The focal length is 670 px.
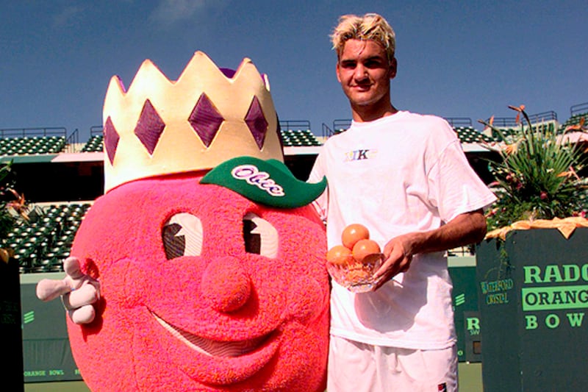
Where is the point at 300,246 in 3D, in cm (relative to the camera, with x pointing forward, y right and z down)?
(293, 3, 22)

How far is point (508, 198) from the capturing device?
16.7 ft

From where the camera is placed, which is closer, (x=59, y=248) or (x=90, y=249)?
(x=90, y=249)

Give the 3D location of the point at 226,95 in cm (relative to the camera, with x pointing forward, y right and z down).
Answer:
(317, -32, -48)

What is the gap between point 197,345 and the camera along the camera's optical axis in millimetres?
2748

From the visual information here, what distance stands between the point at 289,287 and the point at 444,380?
728mm

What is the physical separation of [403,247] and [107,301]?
127 centimetres

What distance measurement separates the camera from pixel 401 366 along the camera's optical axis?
2.54m

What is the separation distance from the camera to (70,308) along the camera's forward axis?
2.80 m

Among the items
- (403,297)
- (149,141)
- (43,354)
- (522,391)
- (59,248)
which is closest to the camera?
(403,297)

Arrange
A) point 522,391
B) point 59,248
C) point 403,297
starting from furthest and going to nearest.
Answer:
1. point 59,248
2. point 522,391
3. point 403,297

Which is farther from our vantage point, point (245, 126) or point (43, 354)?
point (43, 354)

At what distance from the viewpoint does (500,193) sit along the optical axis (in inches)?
200

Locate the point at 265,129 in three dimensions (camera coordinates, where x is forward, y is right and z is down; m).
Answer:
(3.31, -0.14, -0.33)

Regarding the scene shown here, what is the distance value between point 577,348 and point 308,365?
269 centimetres

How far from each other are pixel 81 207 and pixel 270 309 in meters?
15.5

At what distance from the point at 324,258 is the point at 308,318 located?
0.29 metres

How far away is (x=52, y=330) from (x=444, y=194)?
9.35 metres

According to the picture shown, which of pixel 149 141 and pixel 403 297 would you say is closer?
pixel 403 297

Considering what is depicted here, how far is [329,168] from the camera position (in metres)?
2.89

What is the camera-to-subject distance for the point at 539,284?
4730 mm

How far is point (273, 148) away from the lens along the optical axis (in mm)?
3350

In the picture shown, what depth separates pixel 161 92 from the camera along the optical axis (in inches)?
123
